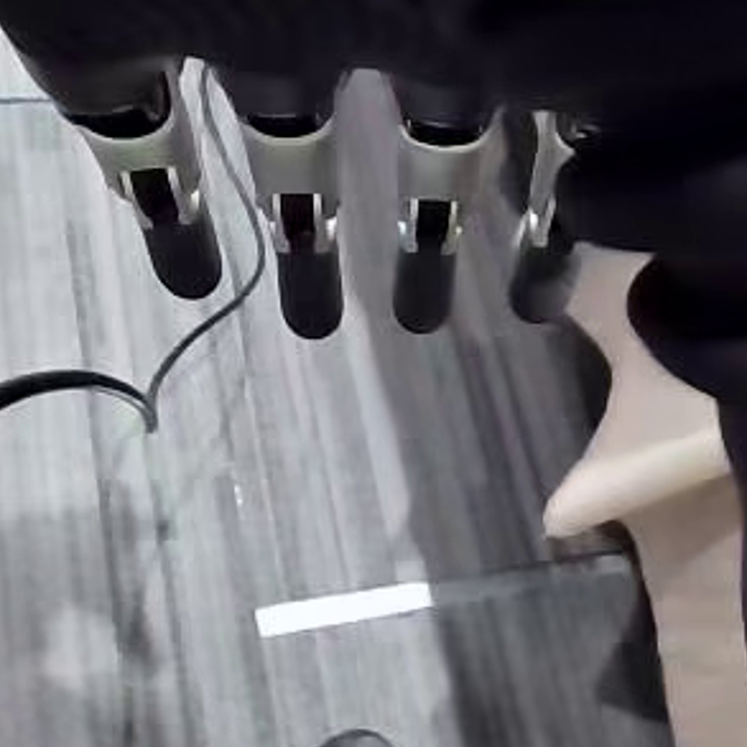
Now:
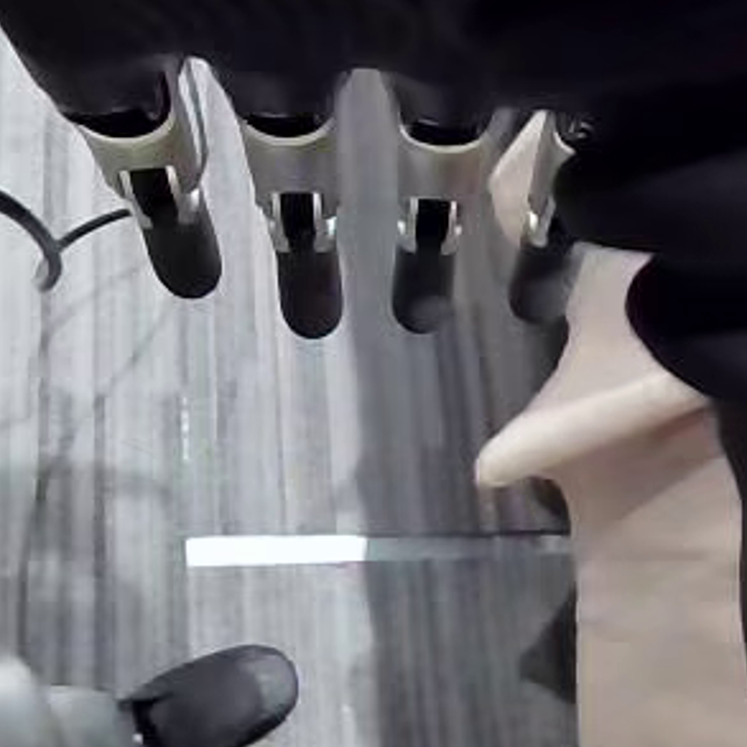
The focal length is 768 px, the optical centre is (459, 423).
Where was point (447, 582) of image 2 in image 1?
[511, 617]
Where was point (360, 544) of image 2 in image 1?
[423, 591]
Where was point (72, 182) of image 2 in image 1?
[101, 284]
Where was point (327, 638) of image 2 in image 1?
[405, 690]
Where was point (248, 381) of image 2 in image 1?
[292, 446]
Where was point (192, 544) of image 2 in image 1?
[262, 614]
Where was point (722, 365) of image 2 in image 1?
on the gripper
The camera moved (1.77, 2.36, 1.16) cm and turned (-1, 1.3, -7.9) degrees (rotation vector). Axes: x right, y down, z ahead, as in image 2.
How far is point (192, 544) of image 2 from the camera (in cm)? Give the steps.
In image 1: (262, 614)
Lens distortion: small
With the camera's turn undone = (262, 614) rotated by (1, -1.3, 7.9) degrees = (221, 571)
Parallax in x = 221 − 192 = 29 px
Pixels from centre = 221 − 459 = -238 px
Depth = (focal length × move right − pixels from centre × move ahead) / parallax = (768 × 1.77 − (-238) × 1.16) / 29 = (1359.36 − (-276.08)) / 29 = 1635.44 / 29 = 56.4 cm
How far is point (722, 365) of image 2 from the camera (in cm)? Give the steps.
In image 1: it moves with the camera, so can't triangulate
Estimated depth ≈ 6.1 cm
